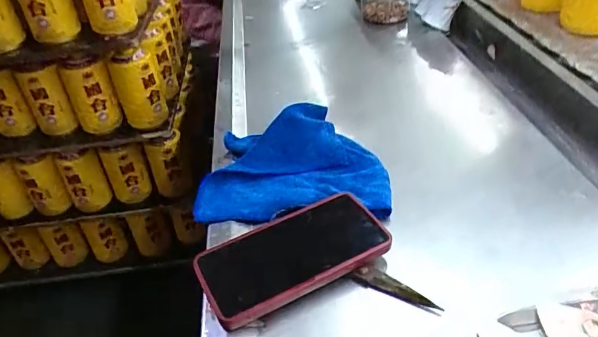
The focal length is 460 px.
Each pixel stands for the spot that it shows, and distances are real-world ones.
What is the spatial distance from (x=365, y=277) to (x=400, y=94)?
1.052 m

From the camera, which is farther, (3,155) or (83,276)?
(83,276)

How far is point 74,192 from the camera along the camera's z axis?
1033 mm

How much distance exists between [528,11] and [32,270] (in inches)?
53.24

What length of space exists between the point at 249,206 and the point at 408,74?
36.23 inches

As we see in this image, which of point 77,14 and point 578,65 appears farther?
point 77,14

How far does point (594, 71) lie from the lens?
0.672 m

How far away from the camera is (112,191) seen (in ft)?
3.532

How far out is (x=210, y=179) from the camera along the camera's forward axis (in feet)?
1.678

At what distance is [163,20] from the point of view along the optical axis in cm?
109.7

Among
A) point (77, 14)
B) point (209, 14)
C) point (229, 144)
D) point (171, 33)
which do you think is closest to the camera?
point (229, 144)

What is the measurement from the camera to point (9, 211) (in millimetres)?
1066

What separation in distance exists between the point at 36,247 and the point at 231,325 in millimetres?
1013

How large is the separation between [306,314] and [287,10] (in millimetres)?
1126

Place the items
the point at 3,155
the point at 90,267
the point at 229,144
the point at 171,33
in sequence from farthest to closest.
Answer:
the point at 90,267 → the point at 171,33 → the point at 3,155 → the point at 229,144

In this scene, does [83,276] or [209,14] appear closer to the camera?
[83,276]

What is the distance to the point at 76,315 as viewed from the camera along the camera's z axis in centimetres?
122.8

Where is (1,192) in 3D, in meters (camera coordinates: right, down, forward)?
(-0.664, 0.053, 1.027)

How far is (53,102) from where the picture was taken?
922 millimetres

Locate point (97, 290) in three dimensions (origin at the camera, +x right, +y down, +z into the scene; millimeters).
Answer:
(-539, 325, 1235)

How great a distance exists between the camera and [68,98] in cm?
92.0

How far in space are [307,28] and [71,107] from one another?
0.787 meters

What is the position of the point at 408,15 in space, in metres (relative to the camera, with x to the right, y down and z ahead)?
(0.239, -0.333, 1.018)
